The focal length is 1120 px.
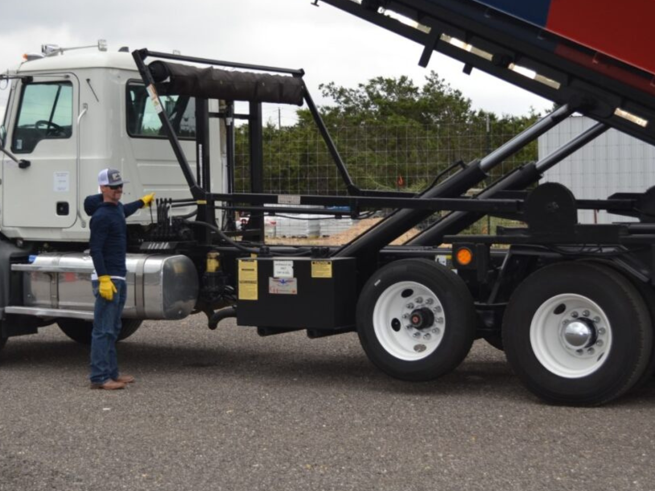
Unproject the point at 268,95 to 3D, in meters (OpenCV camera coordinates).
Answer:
(-0.55, -1.40, 10.43)

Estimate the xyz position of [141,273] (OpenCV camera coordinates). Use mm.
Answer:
(-1614, 242, 9707)

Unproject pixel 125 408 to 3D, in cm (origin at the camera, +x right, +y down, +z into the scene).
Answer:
(-151, 121, 837)

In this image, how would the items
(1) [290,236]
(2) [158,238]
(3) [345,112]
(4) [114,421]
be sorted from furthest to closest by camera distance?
1. (3) [345,112]
2. (1) [290,236]
3. (2) [158,238]
4. (4) [114,421]

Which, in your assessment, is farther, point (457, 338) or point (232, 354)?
point (232, 354)

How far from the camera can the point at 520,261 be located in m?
8.69

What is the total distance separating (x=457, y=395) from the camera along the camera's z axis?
8.81 meters

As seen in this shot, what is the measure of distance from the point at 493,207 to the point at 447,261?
560mm

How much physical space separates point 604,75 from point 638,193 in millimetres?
2635

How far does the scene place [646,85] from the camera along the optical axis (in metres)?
7.80

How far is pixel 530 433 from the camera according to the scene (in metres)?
7.40

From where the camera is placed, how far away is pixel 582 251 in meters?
8.33

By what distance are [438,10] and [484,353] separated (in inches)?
158

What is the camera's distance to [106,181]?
9117 millimetres

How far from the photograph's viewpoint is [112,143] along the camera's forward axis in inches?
395

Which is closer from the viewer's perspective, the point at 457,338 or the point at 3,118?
the point at 457,338

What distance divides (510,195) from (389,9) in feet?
6.63

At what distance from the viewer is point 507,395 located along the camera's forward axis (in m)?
8.76

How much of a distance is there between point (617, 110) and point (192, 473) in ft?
13.8

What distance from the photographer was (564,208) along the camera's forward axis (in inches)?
330

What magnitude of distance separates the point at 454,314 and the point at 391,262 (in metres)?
0.83

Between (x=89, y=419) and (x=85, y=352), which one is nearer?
(x=89, y=419)

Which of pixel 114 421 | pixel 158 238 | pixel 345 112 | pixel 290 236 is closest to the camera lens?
pixel 114 421
